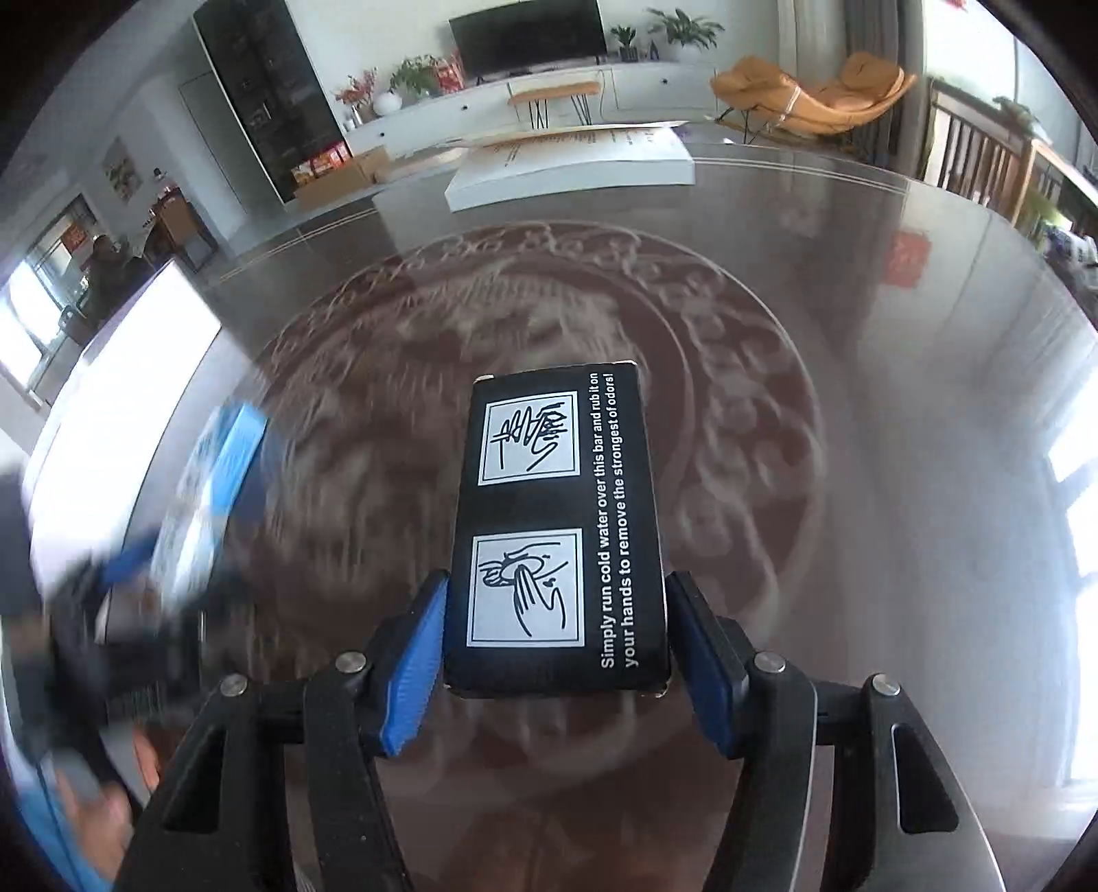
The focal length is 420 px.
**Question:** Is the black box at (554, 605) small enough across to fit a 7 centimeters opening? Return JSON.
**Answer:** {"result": true}

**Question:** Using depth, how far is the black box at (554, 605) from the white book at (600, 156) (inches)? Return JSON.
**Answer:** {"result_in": 13.0}

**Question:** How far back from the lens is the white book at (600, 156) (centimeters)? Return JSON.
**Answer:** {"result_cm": 26.4}

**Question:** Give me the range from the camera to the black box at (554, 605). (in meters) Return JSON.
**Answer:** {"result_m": 0.096}

